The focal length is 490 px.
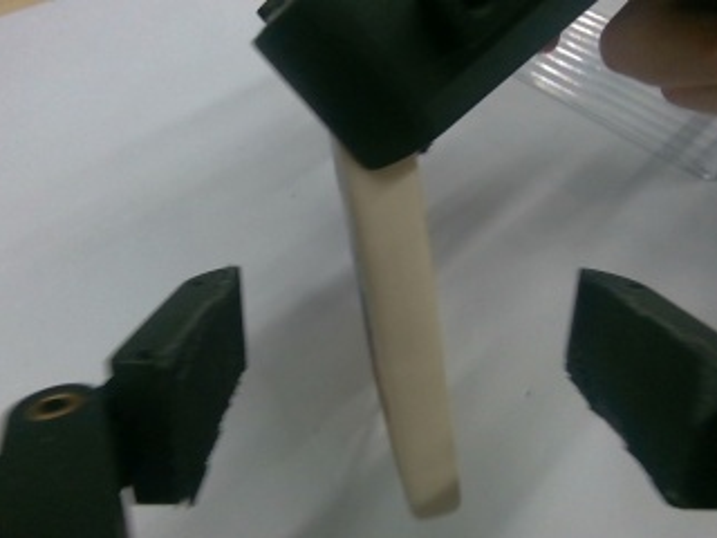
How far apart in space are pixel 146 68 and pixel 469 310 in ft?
0.751

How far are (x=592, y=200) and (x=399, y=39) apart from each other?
7.24 inches

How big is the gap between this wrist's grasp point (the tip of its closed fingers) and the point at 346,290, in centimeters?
8.3

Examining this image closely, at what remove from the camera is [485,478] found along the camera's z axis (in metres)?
0.155

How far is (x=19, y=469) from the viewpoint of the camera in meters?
0.056

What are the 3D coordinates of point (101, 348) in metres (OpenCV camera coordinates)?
(-0.096, 0.030, 0.183)

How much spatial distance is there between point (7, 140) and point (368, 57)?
0.260 meters

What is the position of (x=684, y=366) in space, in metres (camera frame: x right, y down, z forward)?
(0.047, 0.014, 0.069)

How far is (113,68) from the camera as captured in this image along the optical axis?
0.280 meters

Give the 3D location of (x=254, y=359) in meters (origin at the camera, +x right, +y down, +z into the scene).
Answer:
(-0.038, 0.033, 0.180)

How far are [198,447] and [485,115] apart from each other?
223 millimetres

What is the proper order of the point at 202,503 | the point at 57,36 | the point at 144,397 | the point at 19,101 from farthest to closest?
the point at 57,36 → the point at 19,101 → the point at 202,503 → the point at 144,397

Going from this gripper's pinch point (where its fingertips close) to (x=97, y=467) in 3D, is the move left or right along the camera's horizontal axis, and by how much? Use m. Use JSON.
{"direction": "left", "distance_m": 0.042}

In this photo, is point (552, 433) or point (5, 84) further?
point (5, 84)

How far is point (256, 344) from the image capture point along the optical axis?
0.183m

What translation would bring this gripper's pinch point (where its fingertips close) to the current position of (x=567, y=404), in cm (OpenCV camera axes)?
(6.2, 4.0, 5.4)

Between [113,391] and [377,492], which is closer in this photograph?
[113,391]

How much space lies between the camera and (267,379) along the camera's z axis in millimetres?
175

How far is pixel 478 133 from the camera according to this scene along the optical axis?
0.243 meters

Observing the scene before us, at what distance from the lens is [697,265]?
19.7 cm

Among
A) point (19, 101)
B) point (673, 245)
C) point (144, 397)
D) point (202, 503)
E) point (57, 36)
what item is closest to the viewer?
point (144, 397)

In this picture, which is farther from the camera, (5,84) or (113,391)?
(5,84)

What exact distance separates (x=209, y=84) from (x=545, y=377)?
228 mm

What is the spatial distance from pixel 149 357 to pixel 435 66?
0.187 feet

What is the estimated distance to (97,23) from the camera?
0.306 metres

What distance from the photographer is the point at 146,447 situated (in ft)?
0.237

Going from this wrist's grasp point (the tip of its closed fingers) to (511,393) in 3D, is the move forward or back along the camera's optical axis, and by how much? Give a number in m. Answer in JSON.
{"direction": "forward", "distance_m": 0.057}
